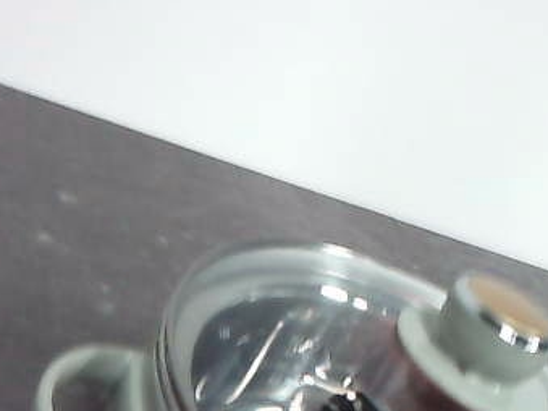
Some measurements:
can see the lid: Yes.
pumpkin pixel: Can't see any pumpkin.
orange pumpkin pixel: Not in frame.
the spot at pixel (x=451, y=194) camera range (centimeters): 98.8
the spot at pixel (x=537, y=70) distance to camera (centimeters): 92.1
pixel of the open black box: No open black box in view.
